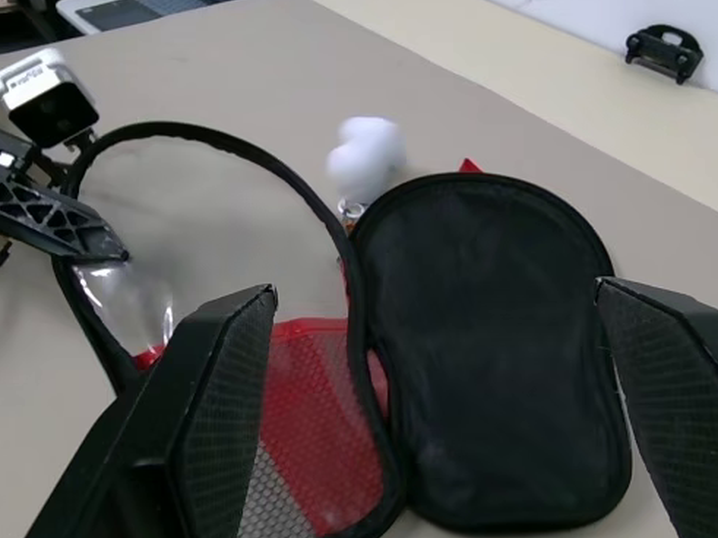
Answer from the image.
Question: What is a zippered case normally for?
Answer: It is used to store and carry things while keeping them protected.

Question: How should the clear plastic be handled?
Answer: Grip it gently by its dark edging so the clear plastic doesn't crease or tear.

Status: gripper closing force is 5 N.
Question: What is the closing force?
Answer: The gripper closing force is 5 N.

Question: Find the depth of pixel (373, 40). (in centimetres) Answer in JSON.
Answer: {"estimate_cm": 66.8}

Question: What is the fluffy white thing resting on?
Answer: The grey tabletop

